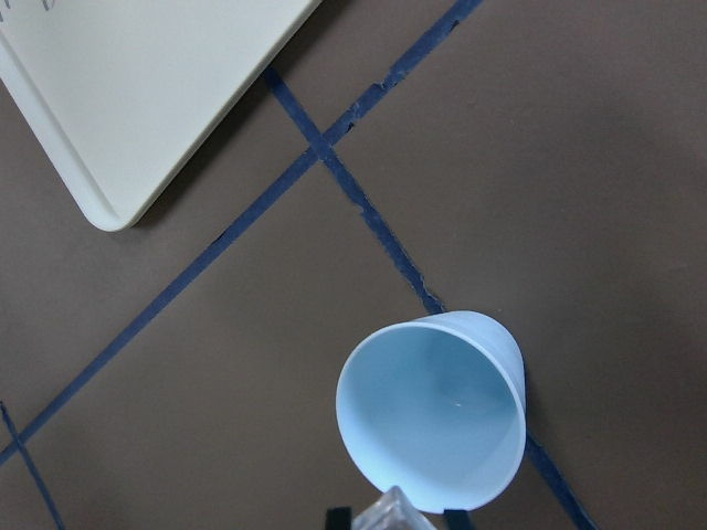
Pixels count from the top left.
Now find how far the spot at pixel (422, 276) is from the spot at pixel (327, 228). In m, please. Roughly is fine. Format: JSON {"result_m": 0.06}
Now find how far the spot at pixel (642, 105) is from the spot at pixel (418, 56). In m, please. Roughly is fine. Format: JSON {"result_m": 0.11}
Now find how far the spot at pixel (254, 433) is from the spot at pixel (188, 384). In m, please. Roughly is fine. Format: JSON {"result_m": 0.06}
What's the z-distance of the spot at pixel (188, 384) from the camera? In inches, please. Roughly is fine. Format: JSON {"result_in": 14}
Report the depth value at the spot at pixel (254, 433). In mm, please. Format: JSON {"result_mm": 342}
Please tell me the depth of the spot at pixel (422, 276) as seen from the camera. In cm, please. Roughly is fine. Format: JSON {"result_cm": 28}
